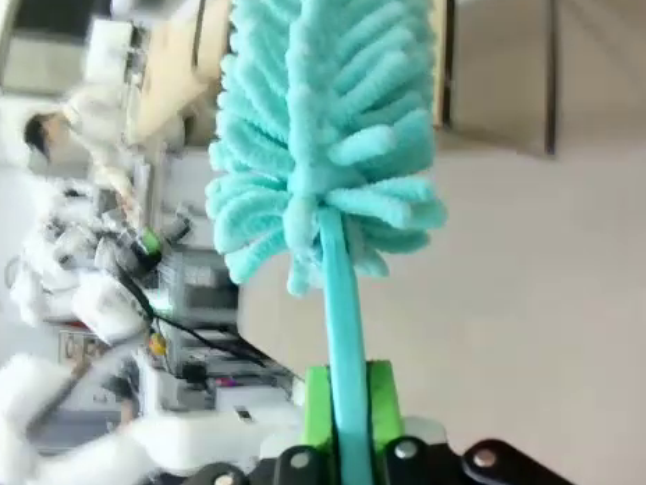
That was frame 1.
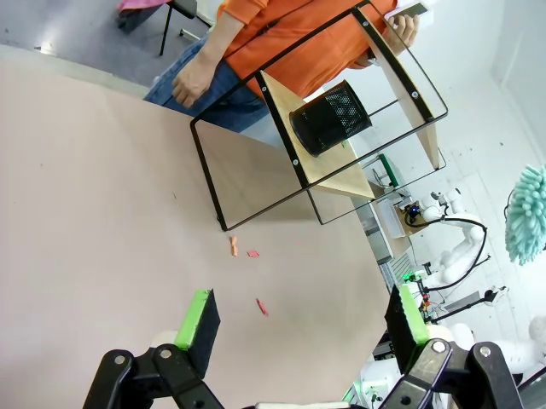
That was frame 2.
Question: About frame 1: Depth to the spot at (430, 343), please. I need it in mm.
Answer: about 612 mm

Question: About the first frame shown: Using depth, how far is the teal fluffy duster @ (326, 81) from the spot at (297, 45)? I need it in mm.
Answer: about 15 mm

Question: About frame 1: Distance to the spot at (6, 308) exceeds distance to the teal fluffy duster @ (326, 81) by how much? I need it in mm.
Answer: about 5044 mm

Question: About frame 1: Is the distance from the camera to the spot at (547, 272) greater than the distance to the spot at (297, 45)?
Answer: yes

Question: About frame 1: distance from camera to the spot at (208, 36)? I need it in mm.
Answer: about 328 mm

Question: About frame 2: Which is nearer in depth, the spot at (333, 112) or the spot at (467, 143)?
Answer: the spot at (333, 112)

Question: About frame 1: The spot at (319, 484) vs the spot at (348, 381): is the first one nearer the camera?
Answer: yes

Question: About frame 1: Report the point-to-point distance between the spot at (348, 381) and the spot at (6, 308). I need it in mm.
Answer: about 6397 mm

